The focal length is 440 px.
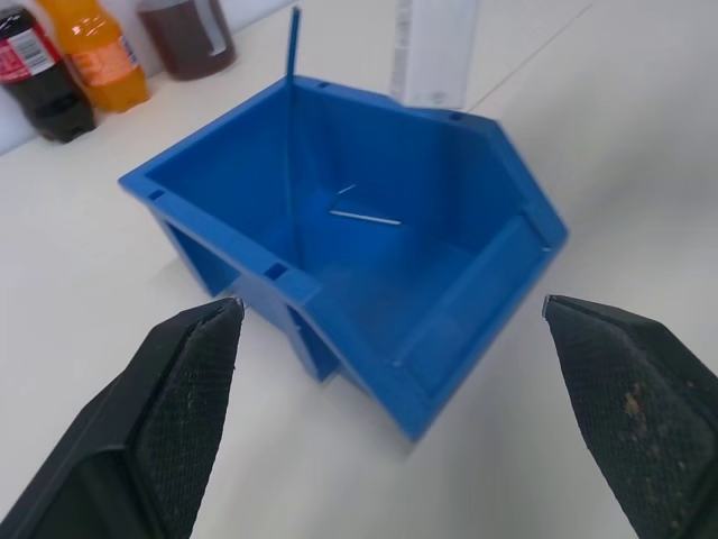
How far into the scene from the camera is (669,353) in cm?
6.9

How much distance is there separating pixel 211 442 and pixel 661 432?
0.245 ft

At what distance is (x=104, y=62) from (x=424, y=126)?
1.405 ft

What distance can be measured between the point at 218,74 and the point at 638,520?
58.1 cm

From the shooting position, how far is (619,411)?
0.07 metres

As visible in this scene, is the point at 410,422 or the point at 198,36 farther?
the point at 198,36

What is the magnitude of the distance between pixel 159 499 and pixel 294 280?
0.10m

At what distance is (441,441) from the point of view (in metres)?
0.19

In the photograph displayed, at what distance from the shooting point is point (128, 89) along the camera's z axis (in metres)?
0.50

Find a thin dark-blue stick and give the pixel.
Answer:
[291,111]

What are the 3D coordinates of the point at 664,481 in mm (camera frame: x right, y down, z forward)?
(45, 31, 64)

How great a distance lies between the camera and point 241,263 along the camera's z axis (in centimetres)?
17.1

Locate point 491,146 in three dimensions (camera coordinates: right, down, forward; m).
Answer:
(0.061, -0.057, 0.203)

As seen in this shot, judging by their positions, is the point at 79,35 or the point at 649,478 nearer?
the point at 649,478

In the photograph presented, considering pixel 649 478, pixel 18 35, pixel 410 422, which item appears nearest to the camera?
pixel 649 478

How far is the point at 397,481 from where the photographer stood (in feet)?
0.60

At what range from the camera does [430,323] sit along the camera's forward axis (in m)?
0.17

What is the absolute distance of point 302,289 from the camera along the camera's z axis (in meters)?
0.16
